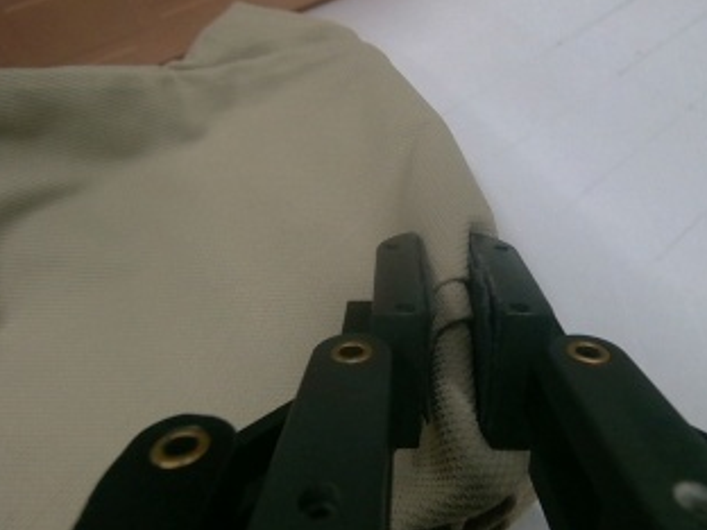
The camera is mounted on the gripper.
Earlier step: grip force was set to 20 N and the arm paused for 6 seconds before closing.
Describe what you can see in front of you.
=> My black gripper fingers are closed around a fold of beige woven fabric, which fills much of the view. A white surface with faint lines lies to the right, and something brown is partly visible at the top left.
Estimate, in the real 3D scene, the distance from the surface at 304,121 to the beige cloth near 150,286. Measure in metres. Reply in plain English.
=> Close to 0.080 m.
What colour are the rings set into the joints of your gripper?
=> Brass or gold
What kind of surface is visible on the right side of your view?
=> A plain white surface with faint lines
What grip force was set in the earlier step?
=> 20 N
